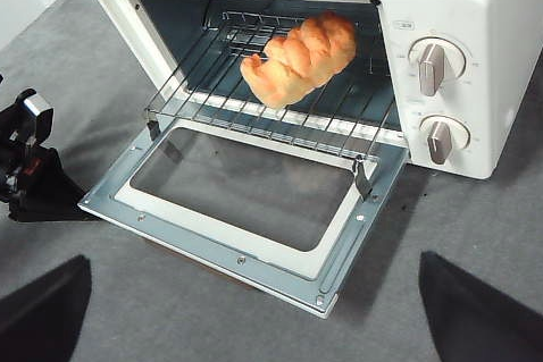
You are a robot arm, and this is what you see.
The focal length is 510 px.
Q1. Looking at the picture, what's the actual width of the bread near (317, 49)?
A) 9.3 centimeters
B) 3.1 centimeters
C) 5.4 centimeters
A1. C) 5.4 centimeters

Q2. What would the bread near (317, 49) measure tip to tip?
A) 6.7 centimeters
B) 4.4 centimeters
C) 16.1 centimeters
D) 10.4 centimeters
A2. D) 10.4 centimeters

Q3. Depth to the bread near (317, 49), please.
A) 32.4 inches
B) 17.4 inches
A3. B) 17.4 inches

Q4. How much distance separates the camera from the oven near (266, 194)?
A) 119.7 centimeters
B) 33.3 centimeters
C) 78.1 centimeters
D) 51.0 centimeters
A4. D) 51.0 centimeters

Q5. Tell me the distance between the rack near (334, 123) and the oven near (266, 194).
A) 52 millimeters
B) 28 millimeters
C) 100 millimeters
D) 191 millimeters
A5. C) 100 millimeters

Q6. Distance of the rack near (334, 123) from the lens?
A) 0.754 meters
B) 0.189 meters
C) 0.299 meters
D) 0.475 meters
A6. D) 0.475 meters

